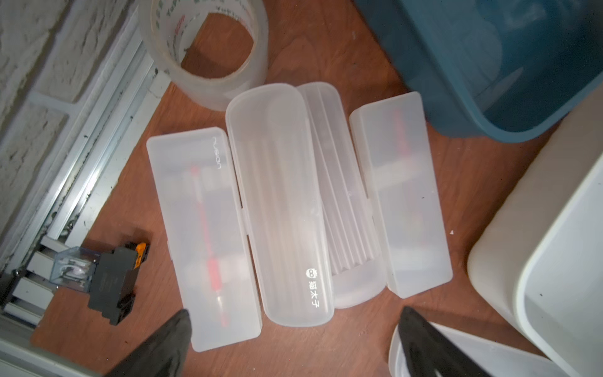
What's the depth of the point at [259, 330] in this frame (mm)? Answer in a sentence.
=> The estimated depth of the point at [259, 330] from the camera is 221 mm.
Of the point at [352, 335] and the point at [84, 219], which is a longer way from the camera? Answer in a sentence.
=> Between the point at [352, 335] and the point at [84, 219], the more distant from the lens is the point at [352, 335].
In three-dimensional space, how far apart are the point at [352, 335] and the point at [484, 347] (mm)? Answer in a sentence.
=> In the real scene, the point at [352, 335] and the point at [484, 347] are separated by 167 mm, point to point.
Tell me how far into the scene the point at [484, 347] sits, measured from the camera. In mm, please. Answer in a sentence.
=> From where the picture was taken, the point at [484, 347] is about 264 mm away.
